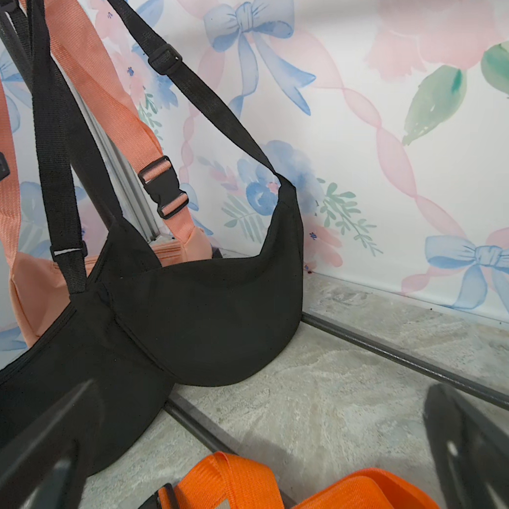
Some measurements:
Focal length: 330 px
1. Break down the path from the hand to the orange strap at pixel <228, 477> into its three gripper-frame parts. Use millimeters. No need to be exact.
left: 37 mm, down: 240 mm and forward: 103 mm
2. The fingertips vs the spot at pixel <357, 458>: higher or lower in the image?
higher
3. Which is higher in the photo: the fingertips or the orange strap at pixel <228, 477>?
the fingertips
